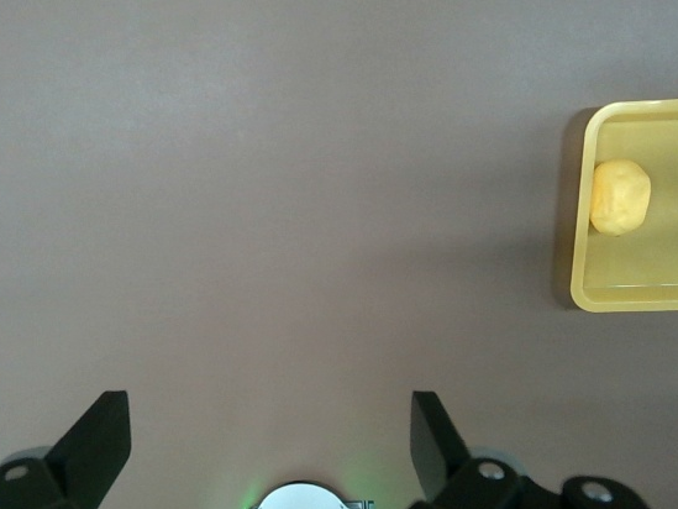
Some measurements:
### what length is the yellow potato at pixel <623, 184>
9cm end to end.

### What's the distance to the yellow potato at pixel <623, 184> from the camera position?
56cm.

